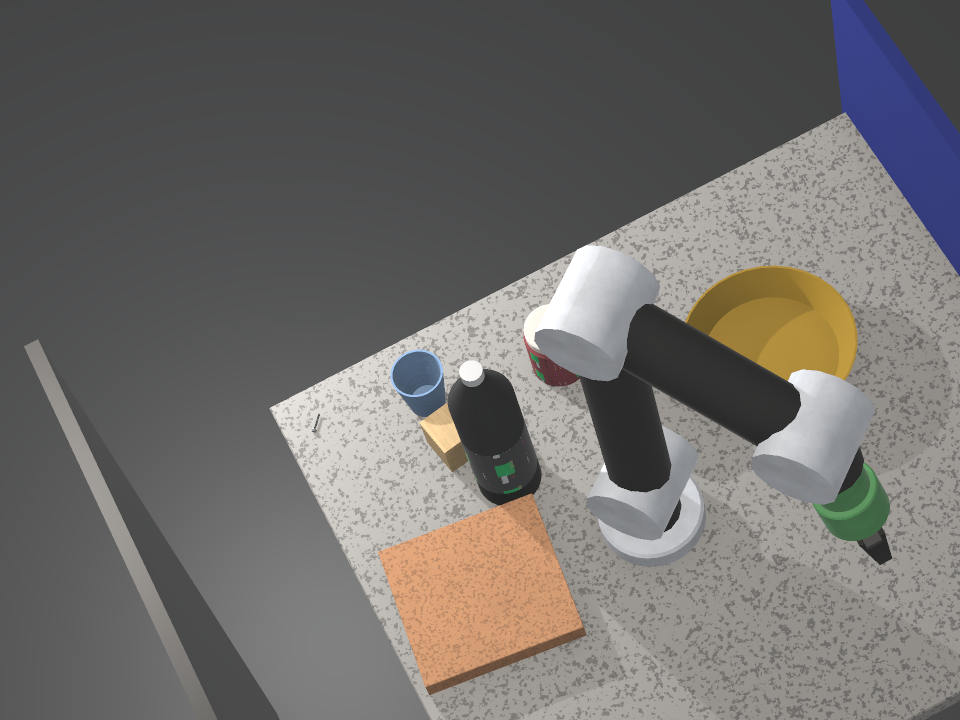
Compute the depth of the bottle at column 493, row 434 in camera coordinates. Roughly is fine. 12 feet
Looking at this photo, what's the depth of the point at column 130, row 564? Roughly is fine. 11 feet
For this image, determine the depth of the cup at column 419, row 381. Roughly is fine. 13 feet
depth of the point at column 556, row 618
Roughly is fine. 12 feet
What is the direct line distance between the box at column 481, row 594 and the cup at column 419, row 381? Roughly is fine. 1 foot
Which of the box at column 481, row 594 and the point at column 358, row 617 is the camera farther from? the point at column 358, row 617
